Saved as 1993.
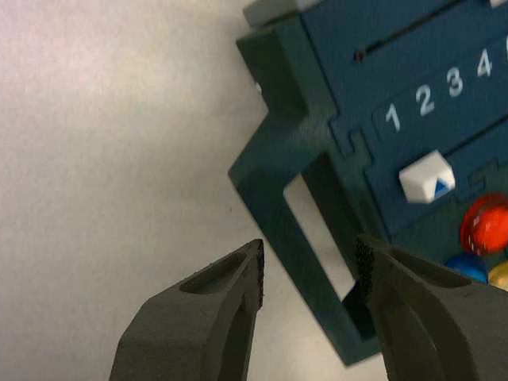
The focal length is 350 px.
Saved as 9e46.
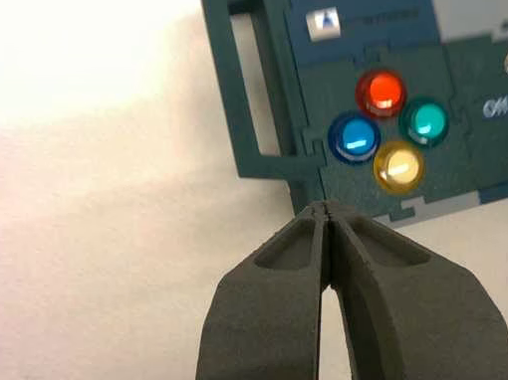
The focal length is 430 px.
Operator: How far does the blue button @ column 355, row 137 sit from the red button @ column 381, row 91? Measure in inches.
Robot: 1.3 inches
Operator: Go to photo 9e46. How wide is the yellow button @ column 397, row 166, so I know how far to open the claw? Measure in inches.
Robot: 1.3 inches
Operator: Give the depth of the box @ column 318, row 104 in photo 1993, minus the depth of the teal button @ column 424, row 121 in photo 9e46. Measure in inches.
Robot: -5.7 inches
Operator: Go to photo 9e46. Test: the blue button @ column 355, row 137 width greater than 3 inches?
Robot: no
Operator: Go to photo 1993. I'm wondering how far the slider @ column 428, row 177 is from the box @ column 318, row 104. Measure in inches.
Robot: 2.1 inches
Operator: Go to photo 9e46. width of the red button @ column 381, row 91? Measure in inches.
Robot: 1.3 inches
